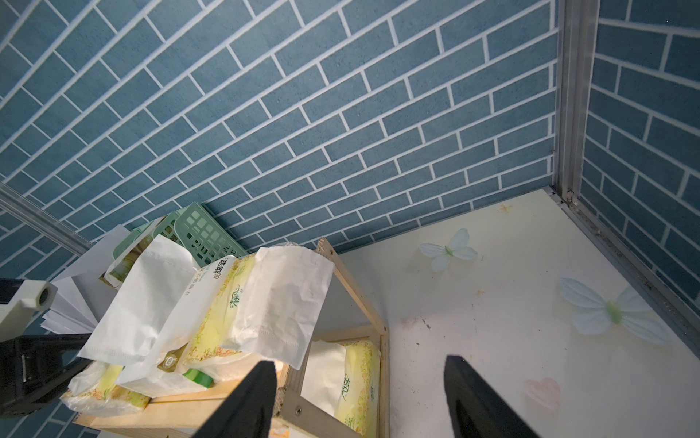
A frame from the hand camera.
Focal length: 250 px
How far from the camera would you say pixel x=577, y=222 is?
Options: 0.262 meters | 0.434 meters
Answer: 0.434 meters
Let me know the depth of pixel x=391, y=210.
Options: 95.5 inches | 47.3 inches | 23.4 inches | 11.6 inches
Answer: 23.4 inches
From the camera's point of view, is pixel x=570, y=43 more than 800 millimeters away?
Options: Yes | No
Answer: No
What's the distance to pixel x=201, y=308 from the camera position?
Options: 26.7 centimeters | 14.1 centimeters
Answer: 26.7 centimeters
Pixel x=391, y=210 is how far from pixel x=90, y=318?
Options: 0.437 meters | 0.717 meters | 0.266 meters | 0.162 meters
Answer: 0.717 meters
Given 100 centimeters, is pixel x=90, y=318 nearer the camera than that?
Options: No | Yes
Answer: Yes
